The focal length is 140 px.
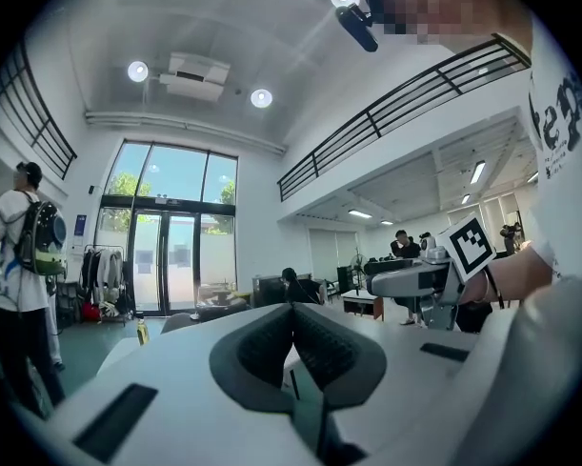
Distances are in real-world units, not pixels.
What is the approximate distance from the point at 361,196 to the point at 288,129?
3.606 m

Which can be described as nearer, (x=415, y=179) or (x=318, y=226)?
(x=415, y=179)

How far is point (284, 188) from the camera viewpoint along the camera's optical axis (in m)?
4.872

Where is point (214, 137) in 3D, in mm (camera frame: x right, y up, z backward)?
(-2478, 3108, -3885)

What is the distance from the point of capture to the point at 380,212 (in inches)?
188.66

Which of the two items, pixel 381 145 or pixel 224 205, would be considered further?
pixel 224 205

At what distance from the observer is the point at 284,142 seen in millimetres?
4918

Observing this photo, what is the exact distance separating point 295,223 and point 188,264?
3.642 meters

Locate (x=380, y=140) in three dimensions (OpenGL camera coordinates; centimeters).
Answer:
(161.8, 168.1, -210.4)

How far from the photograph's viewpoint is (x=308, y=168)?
13.376 ft

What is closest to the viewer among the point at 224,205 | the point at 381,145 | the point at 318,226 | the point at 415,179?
the point at 381,145

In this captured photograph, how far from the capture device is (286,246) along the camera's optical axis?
188.89 inches

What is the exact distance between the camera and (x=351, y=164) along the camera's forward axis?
265.6cm

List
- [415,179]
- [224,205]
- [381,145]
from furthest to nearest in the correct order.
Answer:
[224,205] → [415,179] → [381,145]

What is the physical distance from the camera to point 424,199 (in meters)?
4.044

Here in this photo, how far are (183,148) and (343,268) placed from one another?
280.90 inches

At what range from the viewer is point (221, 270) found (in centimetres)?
367.9

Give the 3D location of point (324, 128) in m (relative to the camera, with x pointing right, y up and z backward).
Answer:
(0.943, 2.987, -3.525)

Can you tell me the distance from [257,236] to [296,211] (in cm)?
141.0

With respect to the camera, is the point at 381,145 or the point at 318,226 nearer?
the point at 381,145

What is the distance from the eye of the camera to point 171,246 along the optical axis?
120.34 inches

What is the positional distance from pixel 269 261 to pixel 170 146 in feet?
15.977

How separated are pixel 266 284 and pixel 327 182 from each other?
108.34 inches
